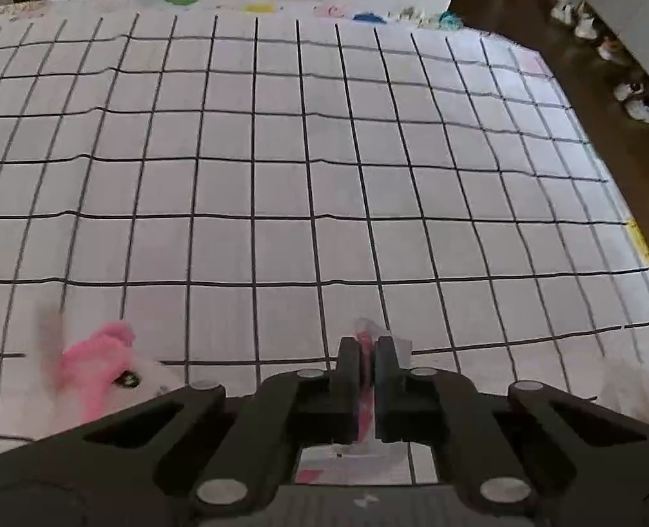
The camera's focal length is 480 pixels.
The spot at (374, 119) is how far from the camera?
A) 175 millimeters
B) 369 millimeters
B

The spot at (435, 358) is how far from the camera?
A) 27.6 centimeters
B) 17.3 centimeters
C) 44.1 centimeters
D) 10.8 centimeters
A

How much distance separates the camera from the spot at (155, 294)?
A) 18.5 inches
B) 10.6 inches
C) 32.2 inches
B

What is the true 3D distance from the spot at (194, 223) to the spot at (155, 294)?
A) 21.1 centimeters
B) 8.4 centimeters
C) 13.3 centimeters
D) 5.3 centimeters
D

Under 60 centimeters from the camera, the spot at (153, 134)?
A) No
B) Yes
B

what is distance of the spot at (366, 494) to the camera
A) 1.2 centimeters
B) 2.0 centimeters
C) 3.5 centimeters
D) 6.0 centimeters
D

